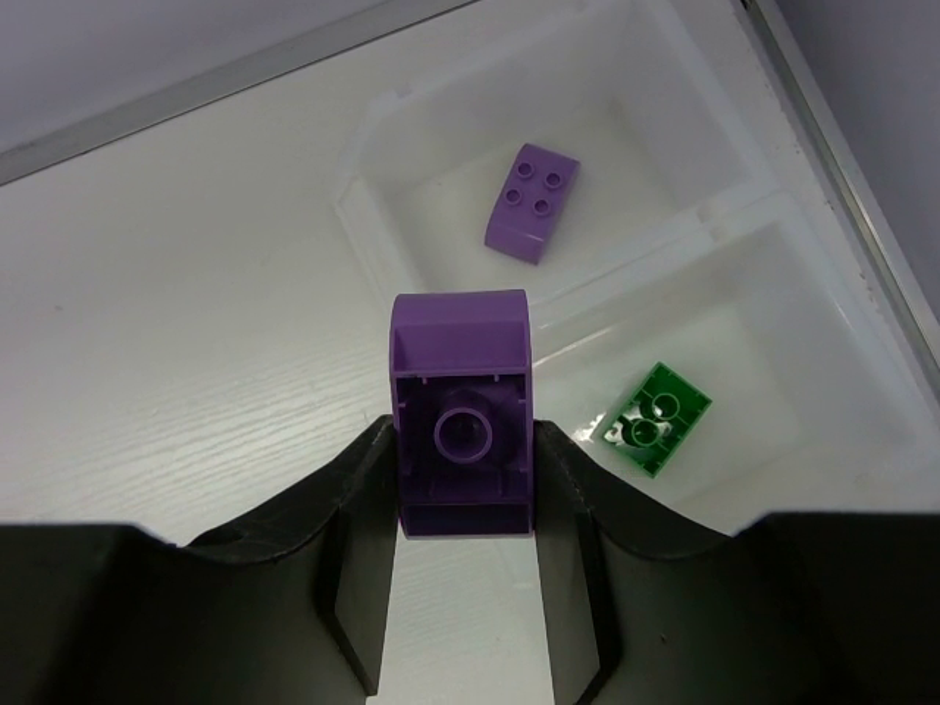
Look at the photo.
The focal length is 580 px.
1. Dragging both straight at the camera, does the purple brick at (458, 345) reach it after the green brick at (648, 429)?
No
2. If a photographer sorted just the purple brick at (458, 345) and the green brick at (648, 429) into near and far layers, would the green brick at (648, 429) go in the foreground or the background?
The background
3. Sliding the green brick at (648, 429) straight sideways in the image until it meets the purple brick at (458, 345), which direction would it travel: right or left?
Left
